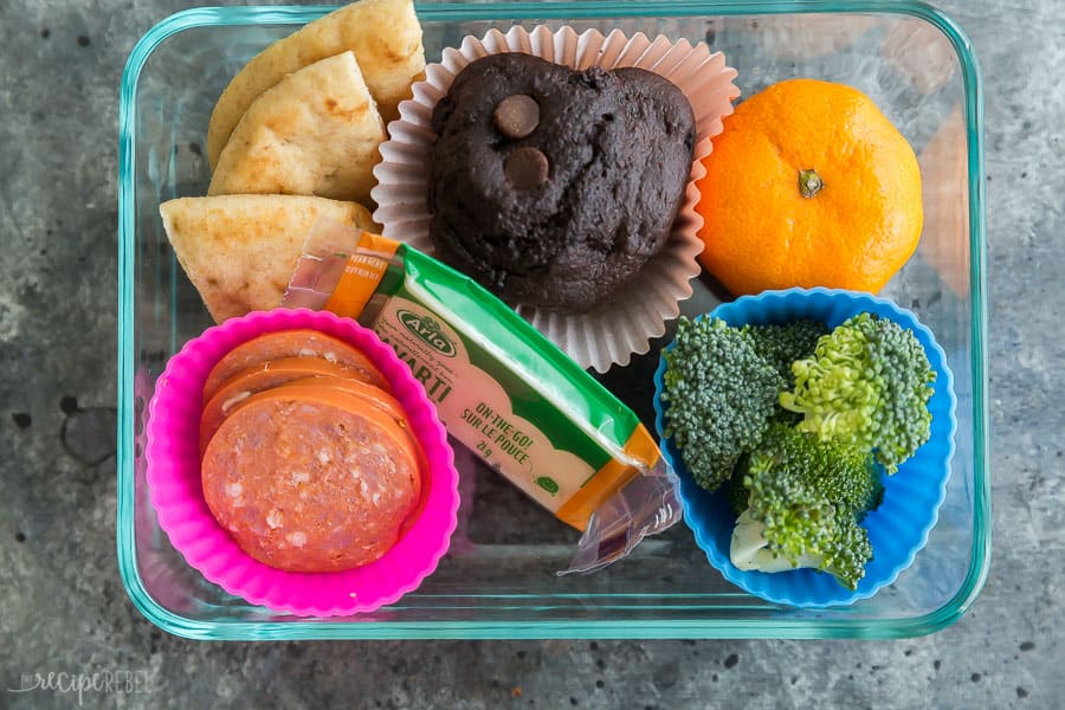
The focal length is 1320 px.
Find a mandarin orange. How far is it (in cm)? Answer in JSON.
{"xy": [808, 193], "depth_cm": 28.6}
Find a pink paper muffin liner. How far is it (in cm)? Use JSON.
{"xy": [578, 53], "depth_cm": 30.6}
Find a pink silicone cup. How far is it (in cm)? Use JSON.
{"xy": [218, 543], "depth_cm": 28.1}
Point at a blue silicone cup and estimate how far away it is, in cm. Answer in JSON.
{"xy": [901, 486], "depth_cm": 29.4}
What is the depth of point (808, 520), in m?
0.274
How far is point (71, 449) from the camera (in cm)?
33.1
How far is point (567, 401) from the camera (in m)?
0.278
